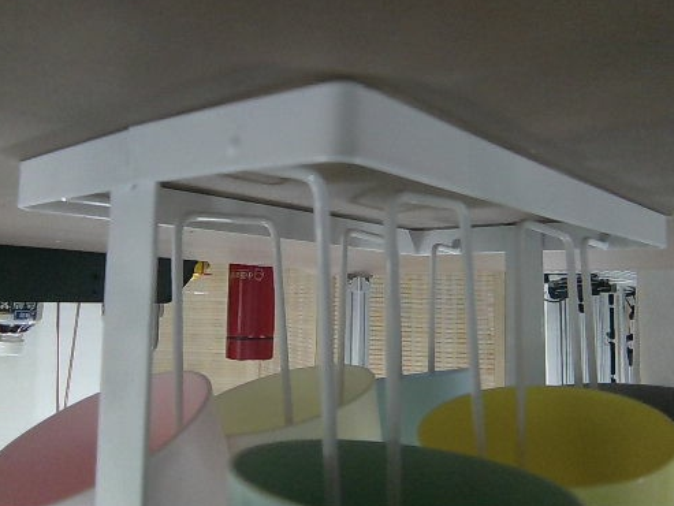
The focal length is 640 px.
Query: From the camera, how far is the point at (295, 33)?
A) 3.6 inches B) 7.3 inches
Result: A
Query: Is the camera closer to the point at (6, 25) than to the point at (588, 423)?
A) No B) Yes
Result: B
Query: The point at (529, 10) is how far from the camera?
A) 6.8 inches B) 3.3 inches C) 1.6 inches D) 0.7 inches
Result: B
Query: Let me know the depth of the point at (244, 64).
A) 4.1 inches B) 2.3 inches C) 12.8 inches D) 7.2 inches
Result: A
Query: Camera-to-point at (380, 125) range?
A) 4.6 inches B) 16.3 inches C) 8.7 inches D) 2.4 inches
Result: A
Query: Compute the norm of the vector from the point at (295, 33) to the point at (588, 423).
A) 6.7 inches B) 4.3 inches
Result: A
Query: If you measured straight from the point at (6, 25) to the point at (529, 10) with a ruler, what would you get?
A) 2.9 inches B) 1.0 inches C) 1.7 inches
Result: A
